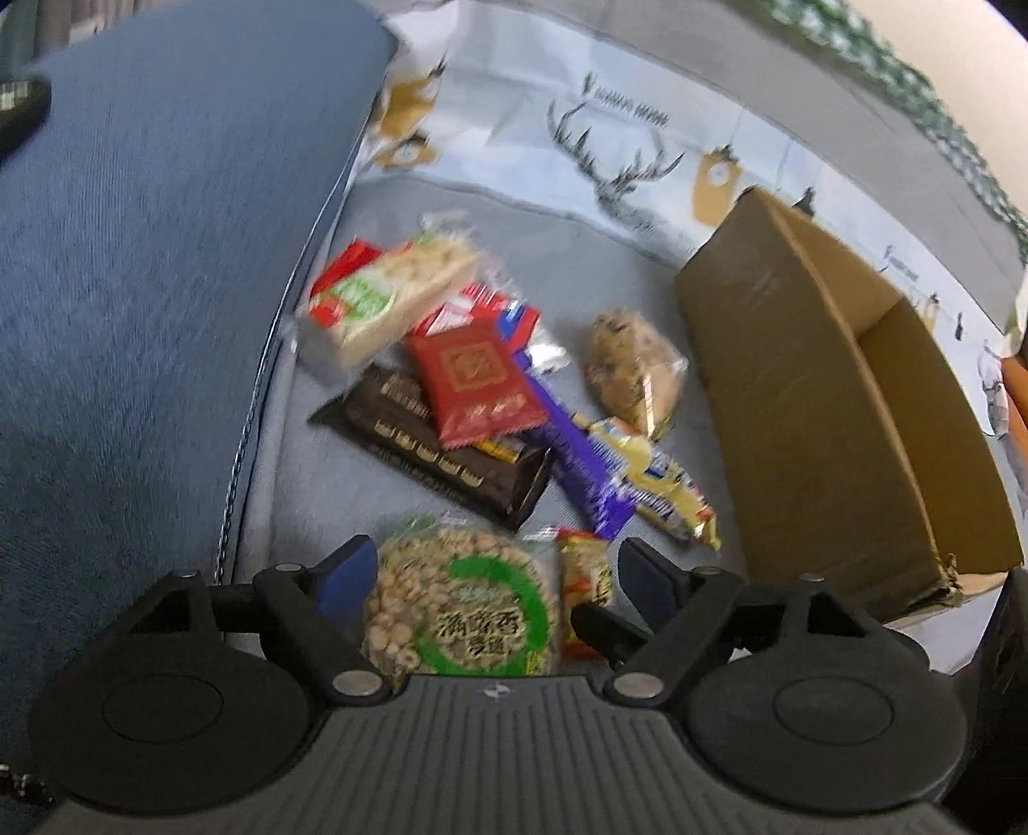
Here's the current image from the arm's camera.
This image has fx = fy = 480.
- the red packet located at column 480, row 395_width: 2.0 in
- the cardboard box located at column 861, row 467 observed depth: 7.9 in
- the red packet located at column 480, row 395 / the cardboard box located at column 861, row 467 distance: 8.2 in
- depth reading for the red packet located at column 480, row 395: 9.3 in
